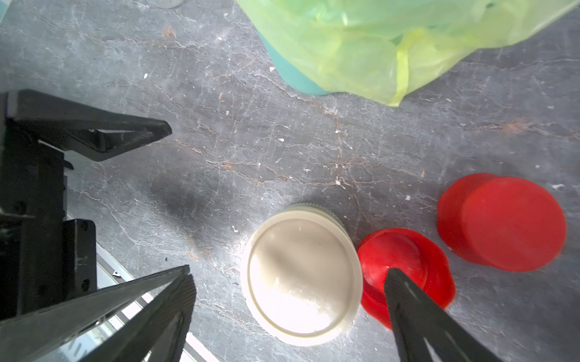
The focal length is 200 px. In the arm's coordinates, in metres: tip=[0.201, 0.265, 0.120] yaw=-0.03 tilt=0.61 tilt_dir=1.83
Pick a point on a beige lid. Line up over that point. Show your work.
Beige lid: at (301, 265)
Spot straight below the gripper: (297, 267)
Error right in the image: about 0.003 m
Error up in the image: about 0.001 m
Image right, in the arm's axes = (cos(yaw), sin(yaw)) = (cos(-0.03), sin(-0.03)) = (1.000, -0.030)
Image up, in the arm's axes = (-sin(yaw), cos(yaw)) = (0.030, 1.000)
Move = error right * image right + error up * image up = 0.003 * (1.000, -0.030) + 0.001 * (0.030, 1.000) = (0.003, 0.001) m
New position = tip + move = (0.201, 0.265) + (0.003, 0.001) = (0.204, 0.266) m
Distance to move = sqrt(0.003^2 + 0.001^2) = 0.003 m
Lined up to begin with (within 0.02 m)? 0.003 < 0.02, so yes
